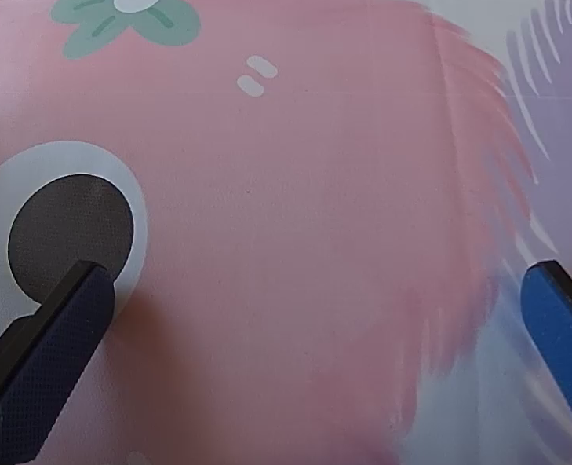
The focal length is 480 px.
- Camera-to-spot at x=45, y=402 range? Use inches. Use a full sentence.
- The spot at x=45, y=402 appears at a camera distance of 3.2 inches.
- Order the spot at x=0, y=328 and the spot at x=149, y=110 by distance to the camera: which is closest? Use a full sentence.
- Of the spot at x=0, y=328 and the spot at x=149, y=110, nearest the camera position is the spot at x=0, y=328.
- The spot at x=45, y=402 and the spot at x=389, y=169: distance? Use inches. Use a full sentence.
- The distance of the spot at x=45, y=402 from the spot at x=389, y=169 is about 4.2 inches.
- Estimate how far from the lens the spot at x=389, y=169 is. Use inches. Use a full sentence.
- The spot at x=389, y=169 is at a depth of 5.3 inches.
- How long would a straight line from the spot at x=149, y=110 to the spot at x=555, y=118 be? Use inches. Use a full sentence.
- distance from the spot at x=149, y=110 to the spot at x=555, y=118 is roughly 5.3 inches
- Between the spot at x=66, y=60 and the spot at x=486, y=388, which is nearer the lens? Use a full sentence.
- Of the spot at x=486, y=388 and the spot at x=66, y=60, the camera is closer to the spot at x=486, y=388.
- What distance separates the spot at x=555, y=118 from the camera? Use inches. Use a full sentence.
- As far as I can tell, the spot at x=555, y=118 is 5.4 inches from the camera.
